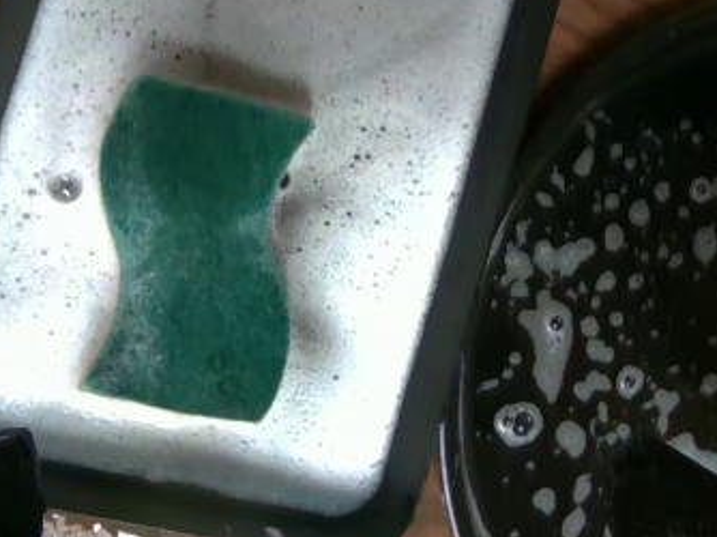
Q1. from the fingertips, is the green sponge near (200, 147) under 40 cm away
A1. Yes.

